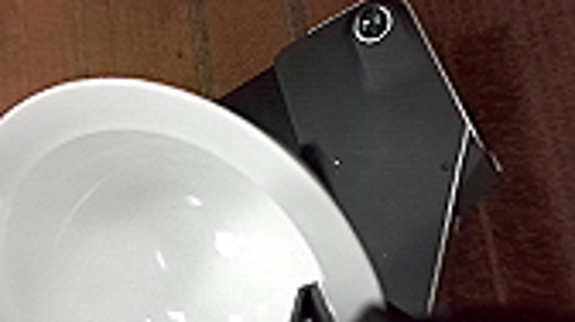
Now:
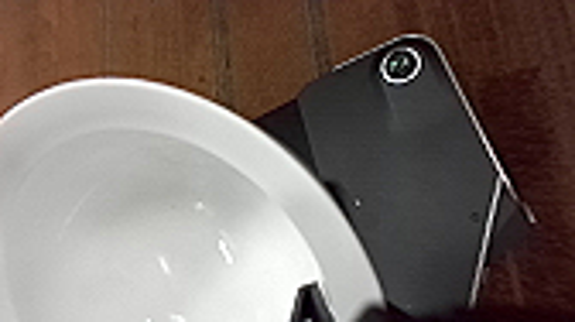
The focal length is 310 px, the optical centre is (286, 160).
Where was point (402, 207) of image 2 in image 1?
[377, 162]
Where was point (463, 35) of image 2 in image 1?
out of view
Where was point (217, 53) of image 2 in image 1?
[193, 26]
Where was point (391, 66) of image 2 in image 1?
[364, 25]
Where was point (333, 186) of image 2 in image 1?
[311, 149]
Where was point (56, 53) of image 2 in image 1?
[24, 34]
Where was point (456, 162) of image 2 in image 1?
[426, 116]
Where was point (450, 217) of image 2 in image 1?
[421, 168]
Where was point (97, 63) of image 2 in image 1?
[69, 43]
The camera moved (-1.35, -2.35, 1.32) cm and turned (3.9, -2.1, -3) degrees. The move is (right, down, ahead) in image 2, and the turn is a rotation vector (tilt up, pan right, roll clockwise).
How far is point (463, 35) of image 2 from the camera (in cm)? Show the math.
Same point in image 1: out of view, so can't triangulate
Depth ≈ 66.7 cm
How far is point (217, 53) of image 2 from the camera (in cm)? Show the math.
Same point in image 1: (193, 26)
Lens distortion: small
Corrected for the turn = (193, 26) rotated by (-3.9, 2.1, 3) degrees = (214, 47)
Shift in y = 47 − 53 = -6 px, too small to triangulate
Depth ≈ 100.1 cm
